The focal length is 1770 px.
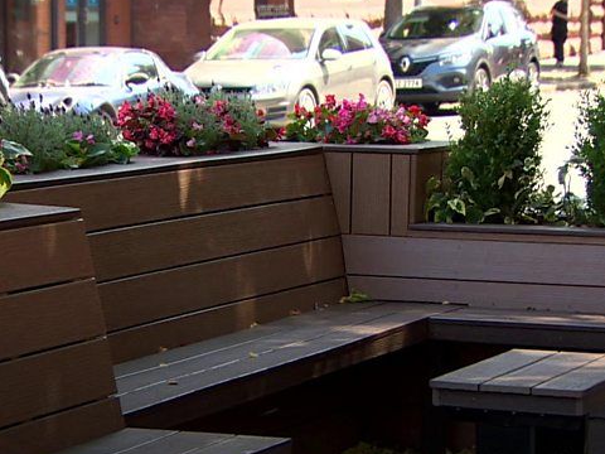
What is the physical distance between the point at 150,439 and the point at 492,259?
3046 mm

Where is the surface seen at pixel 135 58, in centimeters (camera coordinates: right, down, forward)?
(-201, -202, 2138)

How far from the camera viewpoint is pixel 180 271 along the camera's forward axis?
23.1ft

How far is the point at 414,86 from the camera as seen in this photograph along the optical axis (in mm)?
27035

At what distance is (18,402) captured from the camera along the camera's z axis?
16.1 feet

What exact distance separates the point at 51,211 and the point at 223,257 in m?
2.20

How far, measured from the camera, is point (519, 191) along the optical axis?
8.08 meters

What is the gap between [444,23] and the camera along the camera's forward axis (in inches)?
1133

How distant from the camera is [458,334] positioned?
297 inches

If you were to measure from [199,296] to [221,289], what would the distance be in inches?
7.1

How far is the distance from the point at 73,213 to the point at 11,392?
606 mm

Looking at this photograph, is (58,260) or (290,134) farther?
(290,134)

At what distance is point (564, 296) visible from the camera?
774 centimetres

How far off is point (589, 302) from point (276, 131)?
5.68 feet

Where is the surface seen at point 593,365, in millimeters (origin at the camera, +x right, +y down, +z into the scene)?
(1049, 498, 6382)

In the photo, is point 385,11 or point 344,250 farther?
point 385,11

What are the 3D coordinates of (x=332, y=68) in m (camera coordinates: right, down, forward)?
(0.40, -2.12, 23.84)

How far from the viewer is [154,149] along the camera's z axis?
7.57 meters

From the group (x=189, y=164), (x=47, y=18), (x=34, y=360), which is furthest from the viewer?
(x=47, y=18)

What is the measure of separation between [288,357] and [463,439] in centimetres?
153

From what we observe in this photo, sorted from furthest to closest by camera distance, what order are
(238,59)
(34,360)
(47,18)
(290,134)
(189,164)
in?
(47,18) > (238,59) > (290,134) > (189,164) > (34,360)

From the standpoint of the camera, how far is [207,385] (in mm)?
6107

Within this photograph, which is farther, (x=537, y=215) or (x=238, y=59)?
(x=238, y=59)
